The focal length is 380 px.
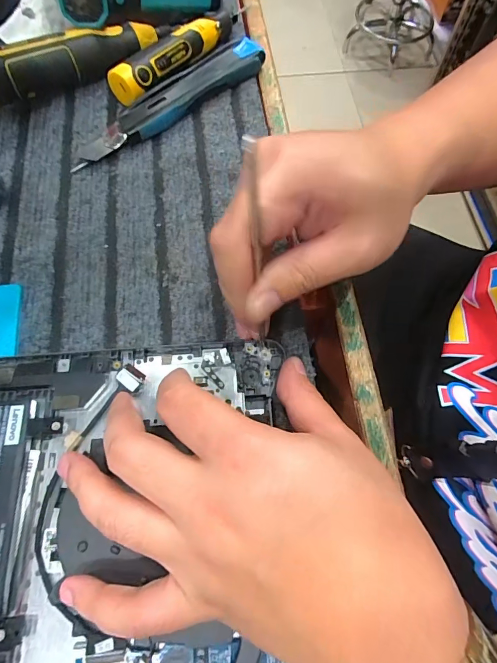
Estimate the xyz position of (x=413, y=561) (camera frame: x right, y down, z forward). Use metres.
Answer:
(0.062, 0.084, 0.141)

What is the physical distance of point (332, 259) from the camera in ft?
0.622

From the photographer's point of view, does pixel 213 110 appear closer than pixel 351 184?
No

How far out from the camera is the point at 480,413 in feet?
0.897

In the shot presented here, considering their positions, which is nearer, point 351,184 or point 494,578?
point 351,184

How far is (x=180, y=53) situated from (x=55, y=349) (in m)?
0.265

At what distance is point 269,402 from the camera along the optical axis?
23.1cm

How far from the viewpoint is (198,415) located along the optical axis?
172mm

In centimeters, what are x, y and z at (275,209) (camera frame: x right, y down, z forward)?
(1.3, -5.4, 16.8)

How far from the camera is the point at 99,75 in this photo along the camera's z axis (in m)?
0.332

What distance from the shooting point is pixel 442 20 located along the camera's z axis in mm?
1573

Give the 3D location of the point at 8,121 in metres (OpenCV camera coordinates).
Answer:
(-0.197, -0.175, 0.325)

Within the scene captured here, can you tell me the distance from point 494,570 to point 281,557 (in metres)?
0.199

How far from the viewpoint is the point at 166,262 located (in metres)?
0.276

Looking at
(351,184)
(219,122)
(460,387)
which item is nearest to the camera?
(351,184)

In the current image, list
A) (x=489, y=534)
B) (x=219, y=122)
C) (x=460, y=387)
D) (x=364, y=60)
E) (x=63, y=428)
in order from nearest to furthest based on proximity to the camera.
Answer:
1. (x=63, y=428)
2. (x=489, y=534)
3. (x=460, y=387)
4. (x=219, y=122)
5. (x=364, y=60)

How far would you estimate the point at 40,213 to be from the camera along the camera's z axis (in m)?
0.293

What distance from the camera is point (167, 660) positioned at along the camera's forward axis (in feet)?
0.623

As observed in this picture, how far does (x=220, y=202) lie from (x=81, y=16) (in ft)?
0.677

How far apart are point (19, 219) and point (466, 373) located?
1.163 ft

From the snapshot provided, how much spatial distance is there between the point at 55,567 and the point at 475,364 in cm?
29.5

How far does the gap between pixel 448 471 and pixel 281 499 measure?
182 millimetres

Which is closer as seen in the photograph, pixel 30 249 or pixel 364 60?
pixel 30 249
